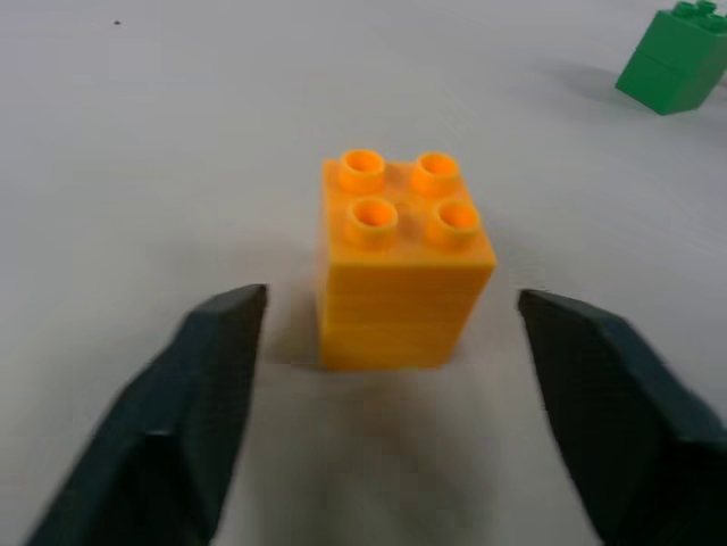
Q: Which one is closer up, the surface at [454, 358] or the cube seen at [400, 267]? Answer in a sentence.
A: The nearer one is the cube seen at [400, 267].
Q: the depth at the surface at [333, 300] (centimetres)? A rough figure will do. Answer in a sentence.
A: The camera is 10 centimeters from the surface at [333, 300].
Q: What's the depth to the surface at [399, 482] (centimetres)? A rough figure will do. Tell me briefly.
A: Looks like 10 centimeters.
